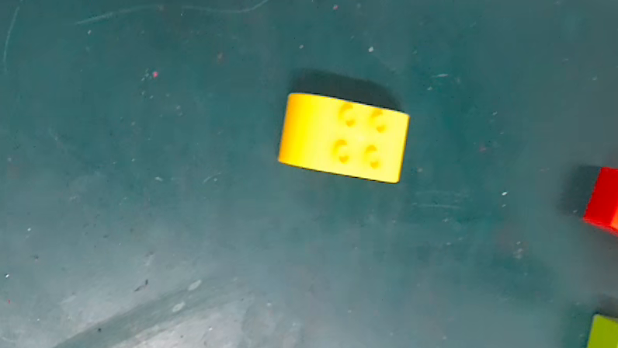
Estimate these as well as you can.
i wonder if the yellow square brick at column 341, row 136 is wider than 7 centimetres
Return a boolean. False
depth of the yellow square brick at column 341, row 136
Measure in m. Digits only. 0.243
